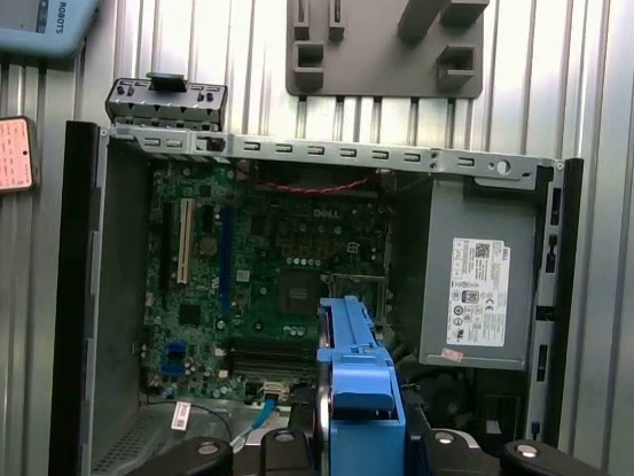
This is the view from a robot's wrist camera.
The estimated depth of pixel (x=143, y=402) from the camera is 18.6 in.
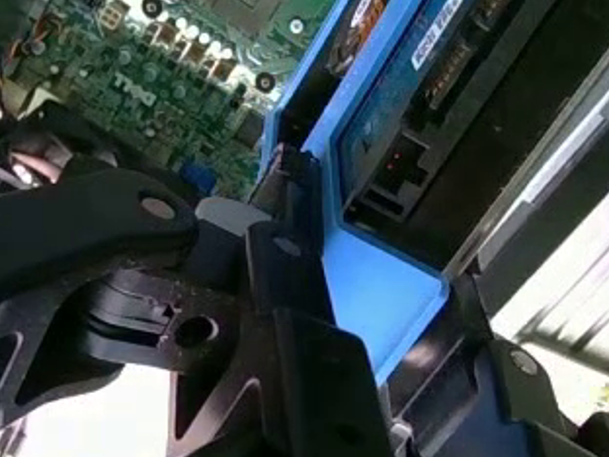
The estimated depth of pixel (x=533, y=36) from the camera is 5.1 in.
